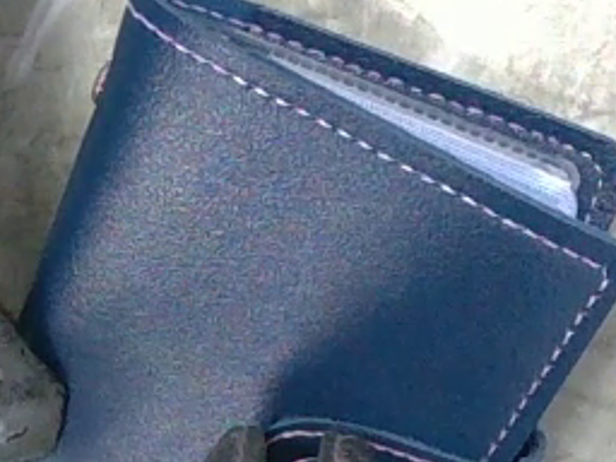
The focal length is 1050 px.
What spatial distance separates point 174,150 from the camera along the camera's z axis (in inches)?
5.66

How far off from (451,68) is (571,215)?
2.7 centimetres

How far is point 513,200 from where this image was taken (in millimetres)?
136

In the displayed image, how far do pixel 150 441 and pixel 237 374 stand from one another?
1.9cm

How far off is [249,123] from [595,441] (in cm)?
7.4

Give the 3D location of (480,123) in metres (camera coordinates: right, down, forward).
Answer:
(0.024, -0.015, 0.149)

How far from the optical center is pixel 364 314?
14.4cm

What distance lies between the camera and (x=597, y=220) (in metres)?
0.149

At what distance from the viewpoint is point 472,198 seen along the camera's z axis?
13.7cm

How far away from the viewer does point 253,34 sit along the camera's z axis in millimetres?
151

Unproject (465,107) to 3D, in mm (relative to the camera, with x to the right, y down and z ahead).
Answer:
(22, -17, 149)

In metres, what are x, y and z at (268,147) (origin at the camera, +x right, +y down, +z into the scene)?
(-0.005, -0.011, 0.141)

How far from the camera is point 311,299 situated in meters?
0.146

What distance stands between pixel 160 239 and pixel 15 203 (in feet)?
0.108

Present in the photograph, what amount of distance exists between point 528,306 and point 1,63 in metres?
0.087

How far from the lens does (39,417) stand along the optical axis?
158 millimetres

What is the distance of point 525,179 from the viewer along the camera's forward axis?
0.473 feet
